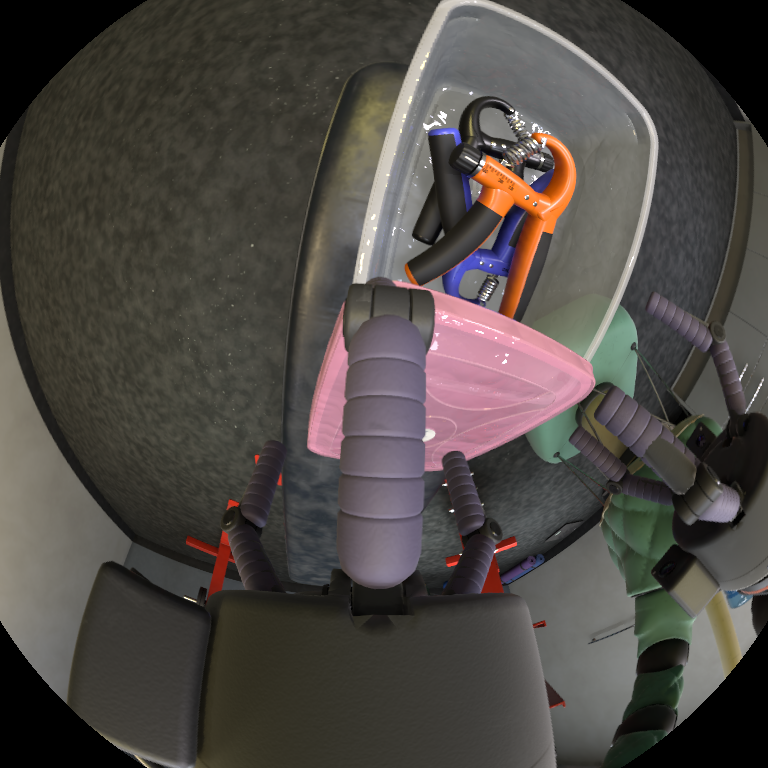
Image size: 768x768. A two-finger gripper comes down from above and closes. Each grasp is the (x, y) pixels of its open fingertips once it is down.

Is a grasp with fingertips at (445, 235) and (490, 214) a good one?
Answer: No

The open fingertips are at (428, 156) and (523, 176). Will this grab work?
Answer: Yes

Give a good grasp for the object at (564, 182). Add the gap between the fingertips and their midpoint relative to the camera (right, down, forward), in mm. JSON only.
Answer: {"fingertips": [[447, 207], [487, 242]], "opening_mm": 39, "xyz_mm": [60, -113, 164]}

